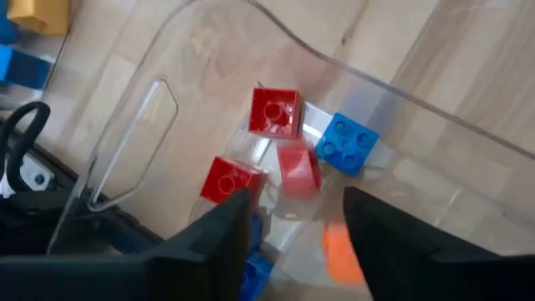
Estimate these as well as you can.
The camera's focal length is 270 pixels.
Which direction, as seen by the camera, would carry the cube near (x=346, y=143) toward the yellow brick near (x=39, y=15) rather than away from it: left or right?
left
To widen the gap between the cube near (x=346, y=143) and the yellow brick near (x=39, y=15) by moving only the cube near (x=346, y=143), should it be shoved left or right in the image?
right
